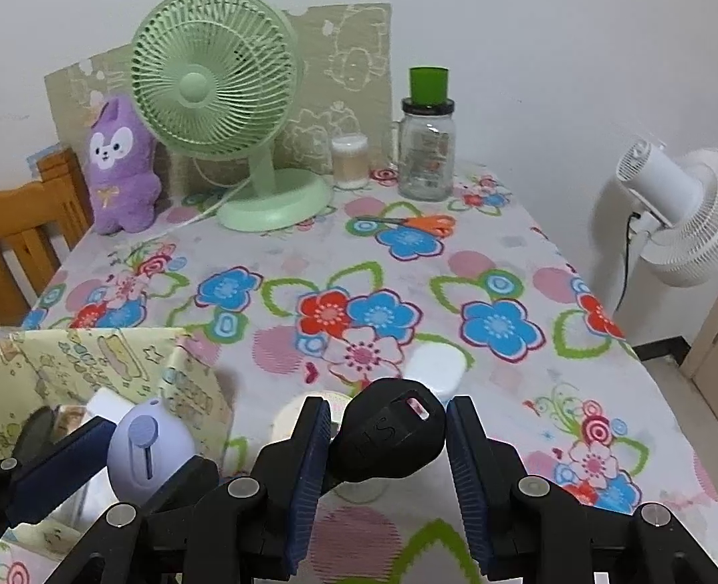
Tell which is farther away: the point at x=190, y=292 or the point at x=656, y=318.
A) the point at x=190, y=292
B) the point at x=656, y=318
B
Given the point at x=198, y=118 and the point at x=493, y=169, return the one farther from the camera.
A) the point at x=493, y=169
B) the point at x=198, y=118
A
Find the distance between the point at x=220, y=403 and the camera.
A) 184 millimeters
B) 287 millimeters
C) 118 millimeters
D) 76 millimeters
B
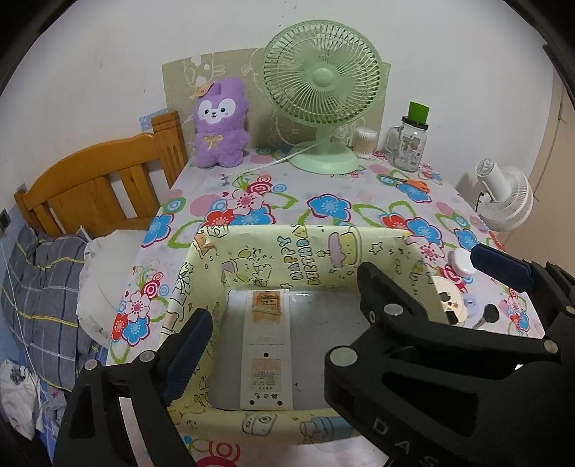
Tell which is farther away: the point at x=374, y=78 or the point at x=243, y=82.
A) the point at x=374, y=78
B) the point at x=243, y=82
B
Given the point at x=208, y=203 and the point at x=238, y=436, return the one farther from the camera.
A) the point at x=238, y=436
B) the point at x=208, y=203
B
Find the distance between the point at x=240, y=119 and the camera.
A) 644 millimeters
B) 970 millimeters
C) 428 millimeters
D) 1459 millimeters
C
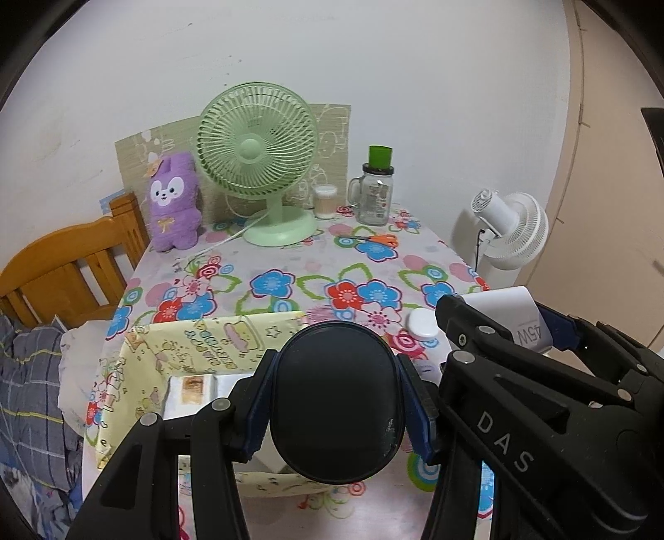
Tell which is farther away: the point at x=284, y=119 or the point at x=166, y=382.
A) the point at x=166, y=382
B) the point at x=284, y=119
B
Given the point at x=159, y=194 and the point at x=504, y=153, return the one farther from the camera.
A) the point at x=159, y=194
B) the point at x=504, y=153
B
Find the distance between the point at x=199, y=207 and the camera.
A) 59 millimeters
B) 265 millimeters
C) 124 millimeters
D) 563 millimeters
D
